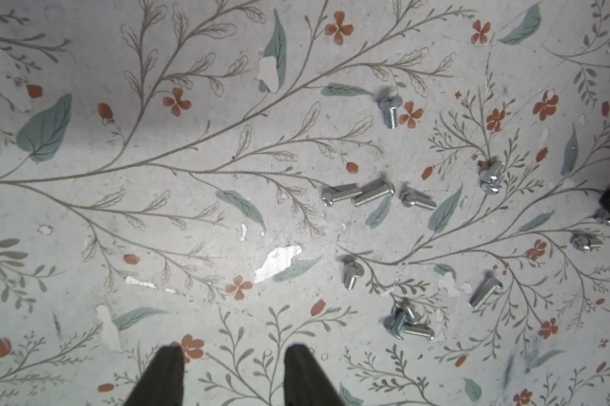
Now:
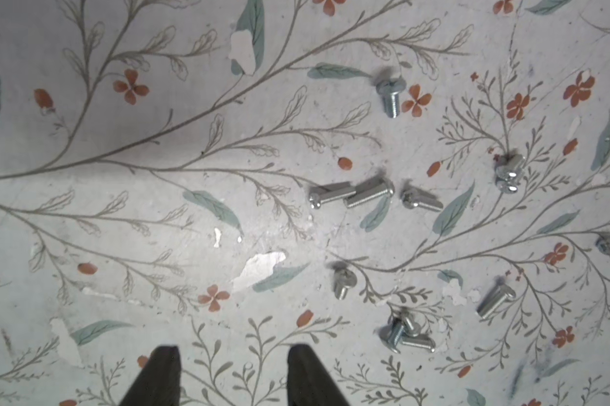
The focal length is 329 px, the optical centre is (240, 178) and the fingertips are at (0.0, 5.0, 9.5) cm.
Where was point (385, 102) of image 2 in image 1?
[385, 115]
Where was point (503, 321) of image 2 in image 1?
[493, 312]
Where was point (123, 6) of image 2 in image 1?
[174, 36]
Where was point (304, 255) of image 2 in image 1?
[317, 248]
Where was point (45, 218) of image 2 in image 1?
[99, 213]
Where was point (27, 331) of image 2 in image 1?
[76, 317]
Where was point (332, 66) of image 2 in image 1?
[341, 86]
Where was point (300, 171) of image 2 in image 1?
[314, 174]
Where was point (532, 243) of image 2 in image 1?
[515, 240]
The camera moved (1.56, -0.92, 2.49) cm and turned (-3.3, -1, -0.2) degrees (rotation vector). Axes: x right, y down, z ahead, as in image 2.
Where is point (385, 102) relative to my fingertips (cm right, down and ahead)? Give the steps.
Match in image 1: (385, 115)
Lens distortion: small
Corrected for the turn = (385, 115) rotated by (3.3, 1, 0.2) degrees = (394, 95)
Disparity in x = 394 - 385 = 9 px, too small to triangulate
Estimated depth ≈ 14.5 cm
Right of the camera = (x - centre x) · depth / focal length = (385 - 240) · 14.5 / 329 = 6.4 cm
Down from the camera = (y - centre y) · depth / focal length = (102 - 178) · 14.5 / 329 = -3.3 cm
Offset = (right, down, depth) - fingertips = (6.4, -3.3, 14.5) - (0.0, 5.0, 9.5) = (6.4, -8.3, 5.0) cm
Between the fingers? no
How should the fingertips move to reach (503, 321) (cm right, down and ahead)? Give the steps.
Match in image 1: (493, 312)
Lens distortion: small
Corrected for the turn = (493, 312) rotated by (3.3, 1, 0.2) degrees = (496, 293)
Disparity in y = 293 - 321 = -28 px
Pixels from centre = 293 - 178 = 115 px
Depth = (focal length · move down - pixels from centre · move ahead) / disparity = (329 · (-0.92) - 115 · 2.49) / (-28) = (-302.68 - 286.35) / (-28) = -589.03 / (-28) = 21.0 cm
Right of the camera ≈ 16.9 cm
Down from the camera ≈ 8.6 cm
Offset = (right, down, depth) - fingertips = (16.9, 8.6, 21.0) - (0.0, 5.0, 9.5) = (16.9, 3.6, 11.5) cm
Between the fingers? no
